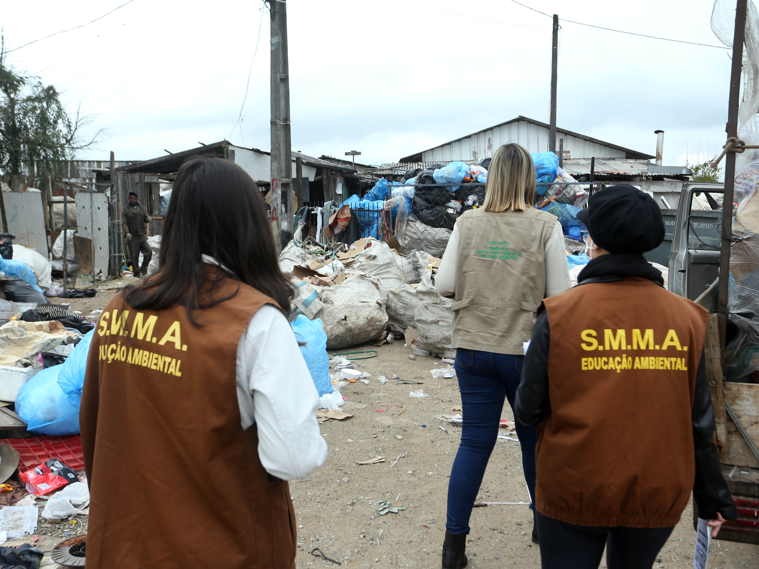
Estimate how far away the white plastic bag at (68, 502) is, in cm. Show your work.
Endpoints: (41, 514), (89, 495)
True size ≈ 28.3 cm
Apparent size = √((89 − 41)² + (514 − 495)²) = 52 px
Focal length ≈ 590 px
Depth = focal length × true size ÷ apparent size = 590 × 28.3 ÷ 52 = 321.1 cm
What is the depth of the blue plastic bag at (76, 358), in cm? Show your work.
Endpoints: (93, 328), (80, 395)
True size ≈ 41.8 cm
Apparent size = √((93 − 80)² + (395 − 328)²) = 68 px
Depth = focal length × true size ÷ apparent size = 590 × 41.8 ÷ 68 = 362.7 cm
